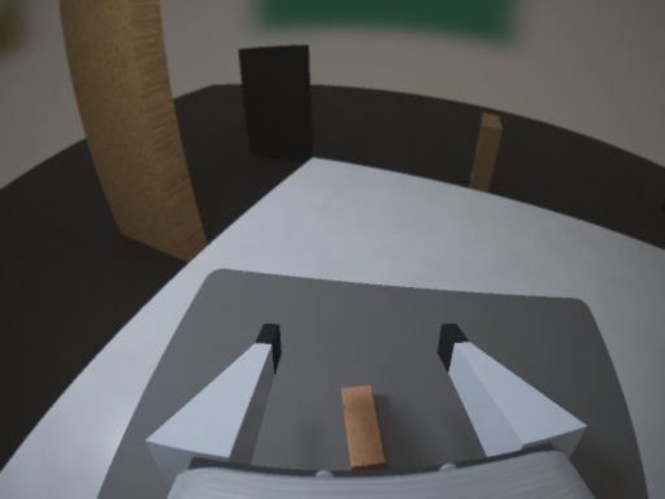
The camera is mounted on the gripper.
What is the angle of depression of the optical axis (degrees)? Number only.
39
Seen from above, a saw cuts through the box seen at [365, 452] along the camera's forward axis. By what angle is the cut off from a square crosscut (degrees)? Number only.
85
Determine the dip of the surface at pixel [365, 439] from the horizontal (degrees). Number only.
0
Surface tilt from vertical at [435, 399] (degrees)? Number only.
90
